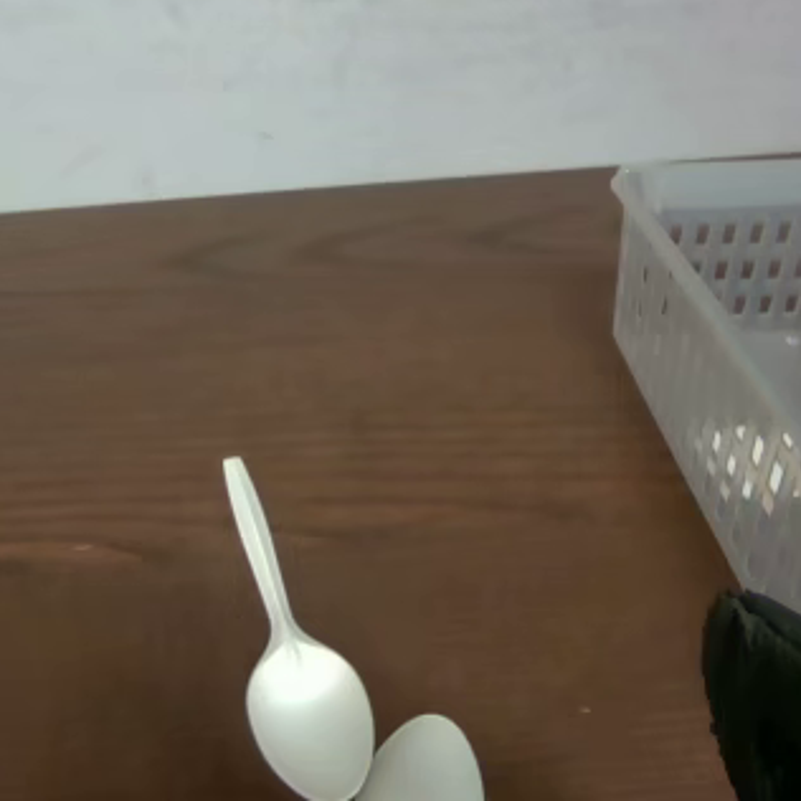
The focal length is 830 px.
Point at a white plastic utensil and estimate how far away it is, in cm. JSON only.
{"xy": [419, 759], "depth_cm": 24.6}
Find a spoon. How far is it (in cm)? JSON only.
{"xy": [307, 695], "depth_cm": 25.6}
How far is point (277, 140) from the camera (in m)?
0.591
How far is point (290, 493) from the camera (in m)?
0.350
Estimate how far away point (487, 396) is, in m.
0.400
